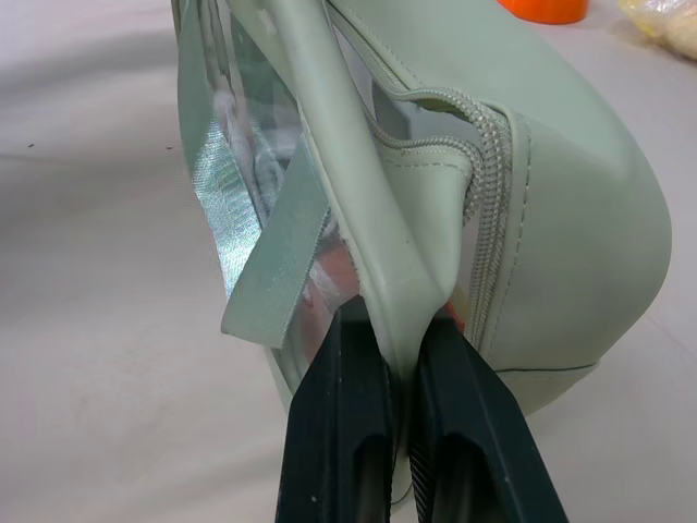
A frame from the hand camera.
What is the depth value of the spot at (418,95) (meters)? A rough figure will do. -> The spot at (418,95) sits about 0.08 meters away.
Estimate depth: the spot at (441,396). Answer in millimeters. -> I'd say 61 millimeters.
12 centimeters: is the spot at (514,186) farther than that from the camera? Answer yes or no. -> no
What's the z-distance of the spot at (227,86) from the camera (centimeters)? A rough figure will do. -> The spot at (227,86) sits about 19 centimeters away.
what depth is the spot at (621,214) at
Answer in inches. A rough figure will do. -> Somewhere near 3 inches.
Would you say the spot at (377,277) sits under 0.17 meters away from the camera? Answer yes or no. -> yes
